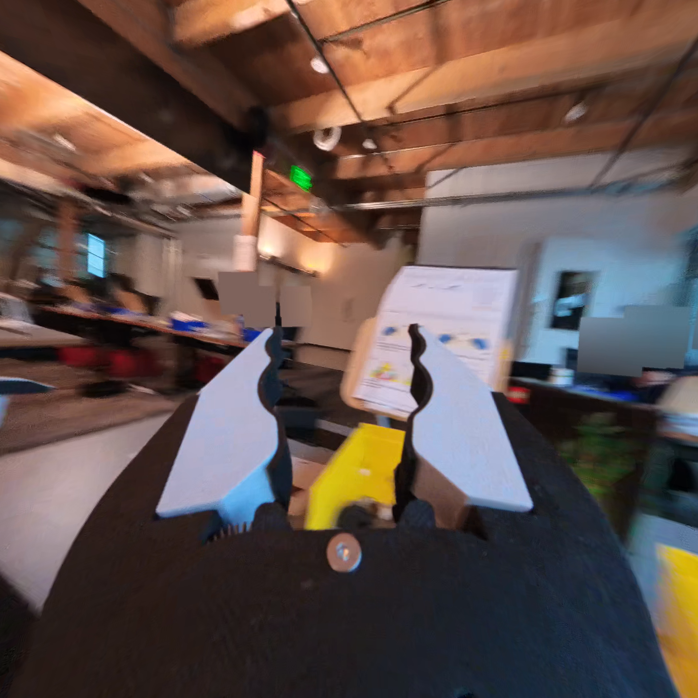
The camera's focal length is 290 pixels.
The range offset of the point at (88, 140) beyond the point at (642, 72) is 2.17 metres.
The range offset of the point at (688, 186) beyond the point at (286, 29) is 0.82 metres.
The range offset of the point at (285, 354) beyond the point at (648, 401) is 1.65 metres.
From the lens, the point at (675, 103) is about 2.83 metres away.
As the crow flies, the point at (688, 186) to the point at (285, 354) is 5.01 metres.
